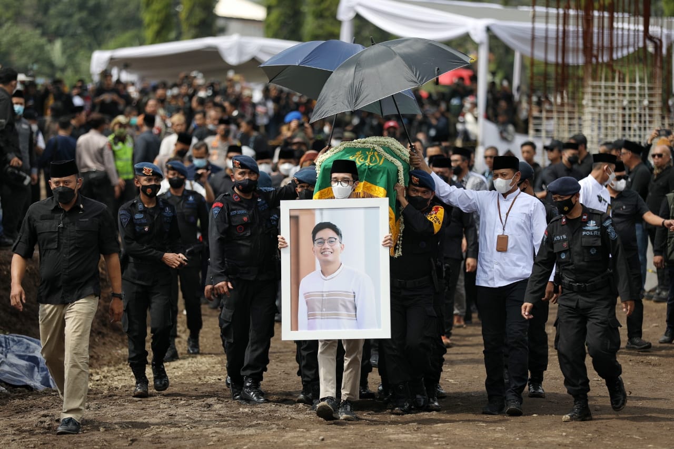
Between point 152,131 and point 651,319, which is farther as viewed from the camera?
point 152,131

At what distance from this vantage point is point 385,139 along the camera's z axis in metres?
16.1

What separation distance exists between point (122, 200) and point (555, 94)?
795 centimetres

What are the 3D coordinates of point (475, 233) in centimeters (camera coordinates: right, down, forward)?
(175, 11, 2444)

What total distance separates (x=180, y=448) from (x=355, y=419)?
75.4 inches

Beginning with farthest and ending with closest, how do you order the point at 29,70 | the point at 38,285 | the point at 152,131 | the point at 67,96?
1. the point at 29,70
2. the point at 67,96
3. the point at 152,131
4. the point at 38,285

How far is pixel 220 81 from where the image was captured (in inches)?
2446

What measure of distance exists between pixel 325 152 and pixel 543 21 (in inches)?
1145

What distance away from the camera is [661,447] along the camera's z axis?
13.9 metres

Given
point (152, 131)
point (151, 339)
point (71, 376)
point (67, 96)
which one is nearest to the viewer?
point (71, 376)

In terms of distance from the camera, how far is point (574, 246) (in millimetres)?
15844

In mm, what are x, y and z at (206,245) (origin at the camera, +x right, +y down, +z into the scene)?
(-1820, 293, 26937)

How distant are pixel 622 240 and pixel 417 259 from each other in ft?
23.4

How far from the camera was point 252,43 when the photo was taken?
52.4 m

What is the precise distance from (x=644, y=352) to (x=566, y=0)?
13141mm

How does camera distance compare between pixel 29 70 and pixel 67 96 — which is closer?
pixel 67 96

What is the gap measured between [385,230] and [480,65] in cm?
2411

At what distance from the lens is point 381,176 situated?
1574 centimetres

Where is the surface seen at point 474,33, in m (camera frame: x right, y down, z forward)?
(2.63, -3.67, 37.16)

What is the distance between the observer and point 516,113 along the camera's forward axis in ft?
147

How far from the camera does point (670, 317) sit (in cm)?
2347

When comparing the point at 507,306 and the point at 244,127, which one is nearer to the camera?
the point at 507,306

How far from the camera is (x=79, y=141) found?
2952cm
